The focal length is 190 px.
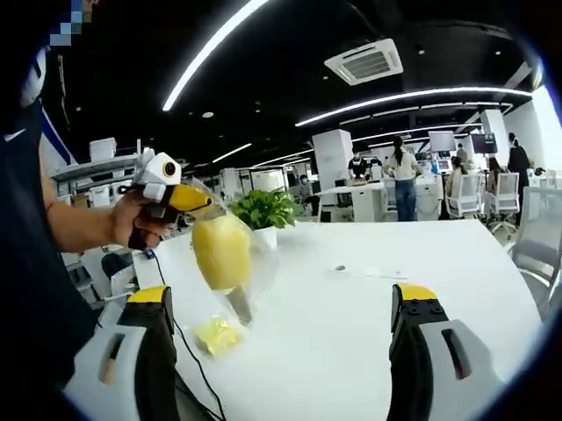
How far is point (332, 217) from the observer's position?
14.435 ft

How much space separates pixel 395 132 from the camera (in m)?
5.248

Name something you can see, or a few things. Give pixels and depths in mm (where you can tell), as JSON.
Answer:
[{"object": "large yellow silicone block", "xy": [219, 249], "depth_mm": 154}, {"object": "clear plastic bag", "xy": [249, 272]}, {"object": "small yellow block", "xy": [216, 335], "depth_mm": 320}, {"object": "office chair", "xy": [538, 249]}, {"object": "white table", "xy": [351, 333], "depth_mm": 311}, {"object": "black cable", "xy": [200, 367]}]

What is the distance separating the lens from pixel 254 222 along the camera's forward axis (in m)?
0.887

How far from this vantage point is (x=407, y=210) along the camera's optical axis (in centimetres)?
228.3

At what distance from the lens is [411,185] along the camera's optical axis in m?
2.199

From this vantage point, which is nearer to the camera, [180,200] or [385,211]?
[180,200]

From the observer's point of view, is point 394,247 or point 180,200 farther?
point 394,247

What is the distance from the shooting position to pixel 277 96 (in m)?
2.936

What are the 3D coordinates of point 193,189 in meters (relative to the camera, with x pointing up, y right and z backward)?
(0.019, -0.099, -0.189)

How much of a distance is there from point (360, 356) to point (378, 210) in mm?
3245

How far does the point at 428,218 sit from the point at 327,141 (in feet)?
13.422

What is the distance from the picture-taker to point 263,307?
47.5 centimetres

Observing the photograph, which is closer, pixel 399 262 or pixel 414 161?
pixel 399 262

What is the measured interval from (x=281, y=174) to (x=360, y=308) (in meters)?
5.559

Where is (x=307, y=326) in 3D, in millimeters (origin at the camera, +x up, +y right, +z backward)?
(-285, 60, -368)

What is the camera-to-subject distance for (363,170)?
394.3cm

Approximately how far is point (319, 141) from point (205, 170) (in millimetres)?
3891
